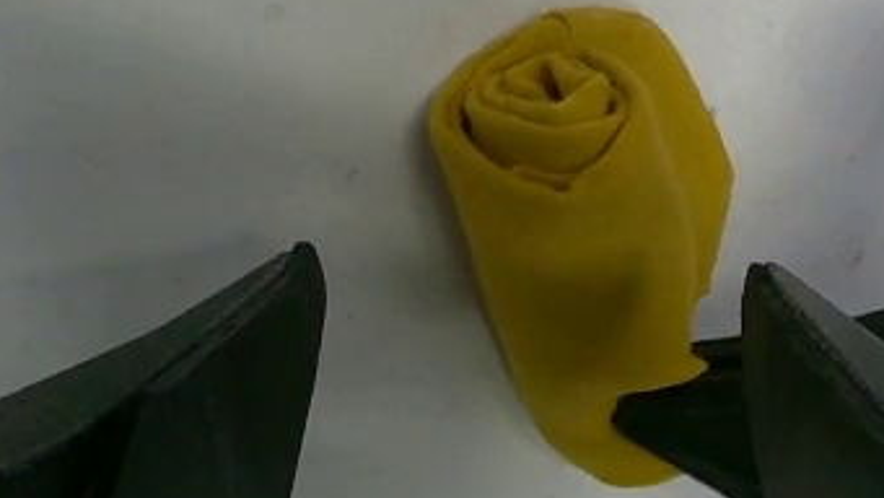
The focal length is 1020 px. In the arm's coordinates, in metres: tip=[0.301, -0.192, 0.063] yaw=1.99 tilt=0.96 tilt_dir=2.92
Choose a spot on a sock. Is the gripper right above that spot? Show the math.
Sock: pixel (579, 146)
Going straight down, the gripper lands at: (354, 216)
Offset right in the picture: about 0.029 m
Offset up in the picture: about 0.014 m
Picture right, in the arm's axes = (cos(yaw), sin(yaw)) = (cos(1.99), sin(1.99)) = (-0.407, 0.913)
Picture up, in the arm's axes = (-sin(yaw), cos(yaw)) = (-0.913, -0.407)
Move = offset right * picture right + offset up * picture up = 0.029 * (-0.407, 0.913) + 0.014 * (-0.913, -0.407) = (-0.025, 0.021) m
Target = tip + move = (0.301, -0.192) + (-0.025, 0.021) = (0.276, -0.171) m
Distance to move = sqrt((-0.025)^2 + 0.021^2) = 0.033 m
Lined up (within 0.02 m)? 0.033 >= 0.02, so no
